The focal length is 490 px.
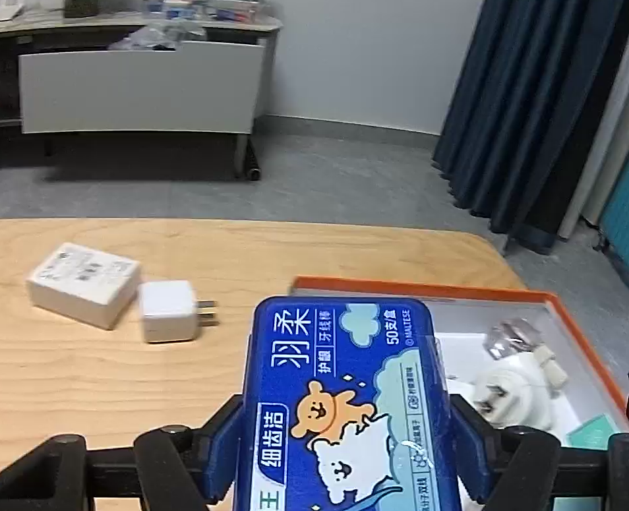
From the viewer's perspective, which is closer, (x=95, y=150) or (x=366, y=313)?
(x=366, y=313)

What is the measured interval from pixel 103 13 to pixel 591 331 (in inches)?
60.74

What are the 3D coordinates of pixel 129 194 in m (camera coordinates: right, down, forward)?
(-0.482, -0.163, 1.216)

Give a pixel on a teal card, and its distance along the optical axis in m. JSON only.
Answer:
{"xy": [598, 431], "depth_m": 0.241}

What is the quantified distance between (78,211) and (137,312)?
903 millimetres

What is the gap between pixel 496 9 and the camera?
4.353 ft

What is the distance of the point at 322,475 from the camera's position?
0.114 metres

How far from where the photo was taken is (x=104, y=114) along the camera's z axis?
1071 millimetres

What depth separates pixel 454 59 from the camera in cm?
162.7

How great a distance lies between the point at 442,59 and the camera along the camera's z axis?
1622 mm

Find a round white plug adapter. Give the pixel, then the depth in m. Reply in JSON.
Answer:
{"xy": [509, 395], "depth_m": 0.264}

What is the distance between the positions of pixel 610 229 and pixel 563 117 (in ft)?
1.721

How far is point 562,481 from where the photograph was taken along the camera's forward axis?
83 millimetres

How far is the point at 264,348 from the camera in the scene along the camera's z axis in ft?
0.465

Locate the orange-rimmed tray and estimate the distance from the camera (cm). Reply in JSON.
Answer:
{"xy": [576, 336], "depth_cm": 34.9}

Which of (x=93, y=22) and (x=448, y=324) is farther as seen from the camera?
(x=93, y=22)

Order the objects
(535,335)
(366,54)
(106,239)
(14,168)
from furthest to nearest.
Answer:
(366,54) → (14,168) → (106,239) → (535,335)

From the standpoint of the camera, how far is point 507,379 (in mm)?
273

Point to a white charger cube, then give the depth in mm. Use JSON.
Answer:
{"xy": [169, 312], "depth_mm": 320}

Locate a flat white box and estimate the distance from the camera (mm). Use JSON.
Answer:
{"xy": [82, 283], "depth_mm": 329}

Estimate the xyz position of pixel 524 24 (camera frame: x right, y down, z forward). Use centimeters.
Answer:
(57.3, -66.2, 118.4)

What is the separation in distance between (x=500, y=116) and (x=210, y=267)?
3.896 ft

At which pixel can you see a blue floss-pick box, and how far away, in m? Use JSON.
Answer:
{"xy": [351, 424], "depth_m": 0.124}
